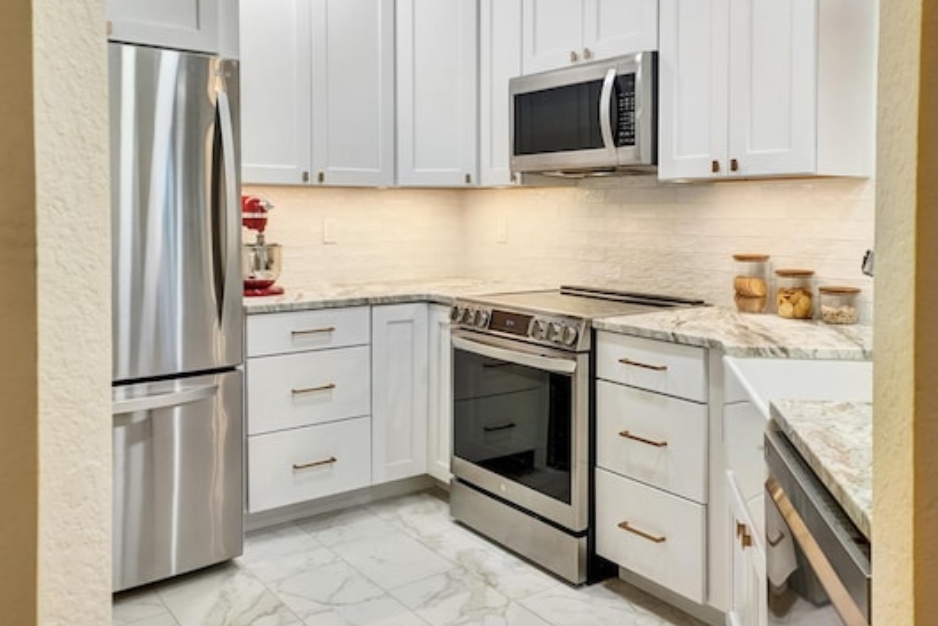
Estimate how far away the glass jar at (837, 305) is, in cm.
267.4
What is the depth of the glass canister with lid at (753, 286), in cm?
293.9
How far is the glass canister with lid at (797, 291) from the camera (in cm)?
280.5
